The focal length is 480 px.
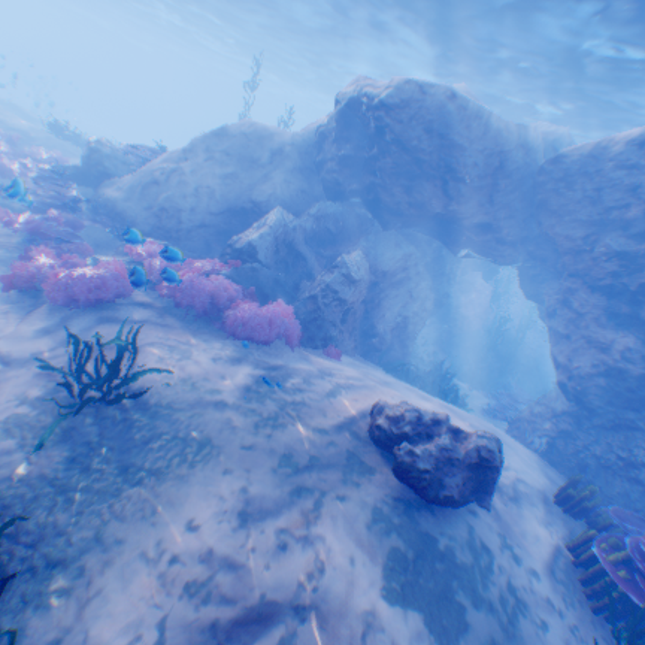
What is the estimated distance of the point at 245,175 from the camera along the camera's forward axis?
13737mm

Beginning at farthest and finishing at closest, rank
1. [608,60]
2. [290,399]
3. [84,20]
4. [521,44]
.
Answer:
[84,20], [521,44], [608,60], [290,399]

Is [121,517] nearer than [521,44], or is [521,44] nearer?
[121,517]

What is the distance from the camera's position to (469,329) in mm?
22927

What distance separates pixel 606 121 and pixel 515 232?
44.5 ft

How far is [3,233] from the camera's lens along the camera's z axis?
1208cm

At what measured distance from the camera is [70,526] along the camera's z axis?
5.33m

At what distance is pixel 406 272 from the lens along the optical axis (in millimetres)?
14340

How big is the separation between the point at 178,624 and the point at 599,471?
378 inches

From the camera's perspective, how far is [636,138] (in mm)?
11088

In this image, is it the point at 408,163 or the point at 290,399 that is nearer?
the point at 290,399

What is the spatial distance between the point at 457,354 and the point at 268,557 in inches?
758

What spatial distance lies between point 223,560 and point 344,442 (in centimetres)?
246

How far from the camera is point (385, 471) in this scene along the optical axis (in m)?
6.95

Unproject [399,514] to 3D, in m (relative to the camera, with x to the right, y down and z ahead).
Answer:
(0.98, 2.41, 6.35)

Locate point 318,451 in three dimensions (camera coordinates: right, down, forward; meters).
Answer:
(-0.05, 1.76, 6.85)

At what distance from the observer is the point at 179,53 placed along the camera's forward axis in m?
59.8

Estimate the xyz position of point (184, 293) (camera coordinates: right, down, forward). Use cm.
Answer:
(-275, -62, 947)

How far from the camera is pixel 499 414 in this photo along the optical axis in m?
16.0

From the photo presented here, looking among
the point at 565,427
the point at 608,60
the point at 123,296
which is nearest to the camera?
the point at 123,296

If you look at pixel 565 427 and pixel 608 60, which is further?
pixel 608 60

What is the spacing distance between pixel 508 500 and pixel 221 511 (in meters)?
4.92

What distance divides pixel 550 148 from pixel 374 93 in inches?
283
